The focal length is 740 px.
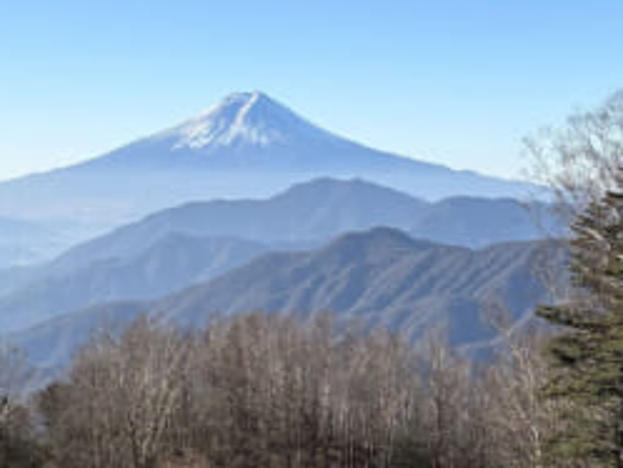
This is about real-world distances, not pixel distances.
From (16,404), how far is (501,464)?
33195mm

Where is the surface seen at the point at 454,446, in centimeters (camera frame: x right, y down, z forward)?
(1095, 1670, 6041)

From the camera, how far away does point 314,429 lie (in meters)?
55.9

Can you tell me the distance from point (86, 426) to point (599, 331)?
3509 cm

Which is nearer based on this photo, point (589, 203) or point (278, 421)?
point (589, 203)

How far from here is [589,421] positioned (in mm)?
23864

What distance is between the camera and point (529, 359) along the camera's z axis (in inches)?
1229

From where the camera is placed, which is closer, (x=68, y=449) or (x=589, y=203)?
(x=589, y=203)

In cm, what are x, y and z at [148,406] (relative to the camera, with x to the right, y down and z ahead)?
(-903, 947, 4039)

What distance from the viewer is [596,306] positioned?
24973 mm

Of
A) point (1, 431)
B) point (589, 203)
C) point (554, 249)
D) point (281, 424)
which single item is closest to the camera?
point (589, 203)

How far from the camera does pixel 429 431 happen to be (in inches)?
2386

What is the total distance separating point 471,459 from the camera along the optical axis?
192ft

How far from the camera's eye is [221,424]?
58886mm

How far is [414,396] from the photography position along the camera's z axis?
6911 cm

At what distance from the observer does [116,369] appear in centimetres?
4229

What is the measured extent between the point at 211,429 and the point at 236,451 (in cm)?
273

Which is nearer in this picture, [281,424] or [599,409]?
[599,409]

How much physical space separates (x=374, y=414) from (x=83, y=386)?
22.8m

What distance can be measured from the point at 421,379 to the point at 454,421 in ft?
55.3

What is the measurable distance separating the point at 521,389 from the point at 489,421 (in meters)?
25.1

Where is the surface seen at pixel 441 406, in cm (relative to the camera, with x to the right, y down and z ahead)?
(1016, 1380, 6130)

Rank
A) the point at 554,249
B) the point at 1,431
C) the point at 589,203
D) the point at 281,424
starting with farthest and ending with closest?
the point at 281,424 → the point at 1,431 → the point at 554,249 → the point at 589,203
